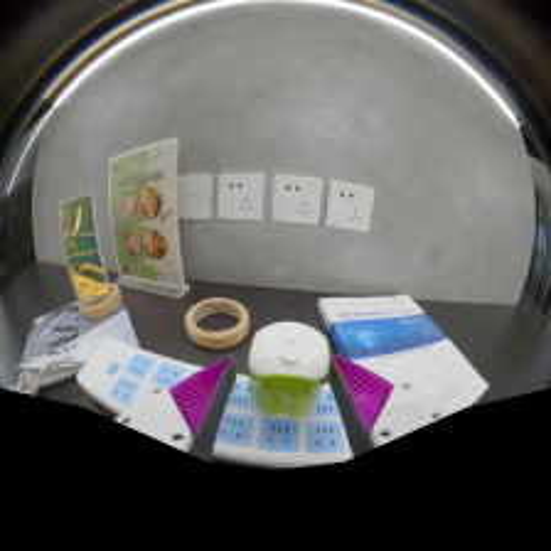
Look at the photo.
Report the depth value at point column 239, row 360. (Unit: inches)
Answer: It's about 10.8 inches away.
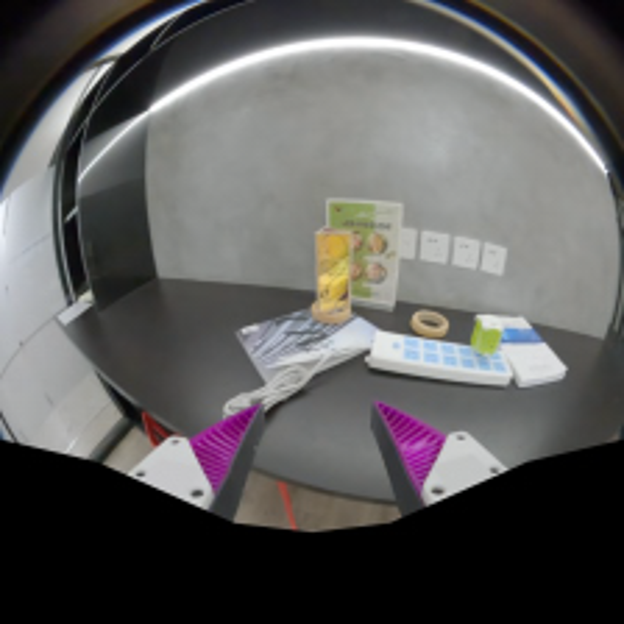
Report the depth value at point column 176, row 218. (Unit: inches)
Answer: It's about 34.8 inches away.
